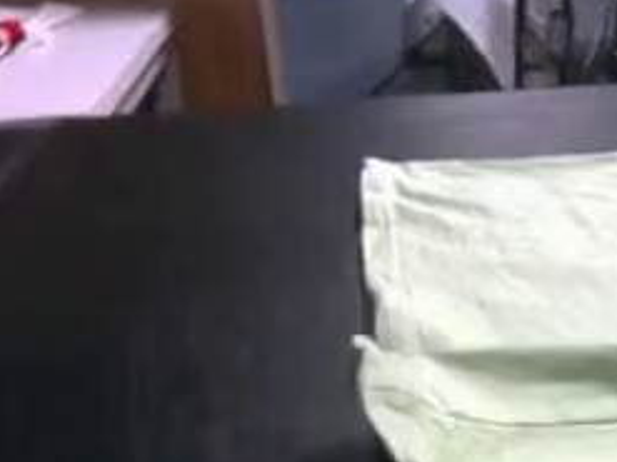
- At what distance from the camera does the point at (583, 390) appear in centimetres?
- In this image, the depth of the point at (583, 390) is roughly 29.4 cm.
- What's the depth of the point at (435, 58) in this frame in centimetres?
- The depth at the point at (435, 58) is 384.0 cm.
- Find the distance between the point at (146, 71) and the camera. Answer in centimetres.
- The distance between the lens and the point at (146, 71) is 95.6 cm.
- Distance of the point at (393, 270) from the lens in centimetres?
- The depth at the point at (393, 270) is 38.5 cm.
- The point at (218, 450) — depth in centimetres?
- The camera sees the point at (218, 450) at a depth of 29.6 cm.
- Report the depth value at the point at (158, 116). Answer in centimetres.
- The distance between the camera and the point at (158, 116) comes out to 65.2 cm.
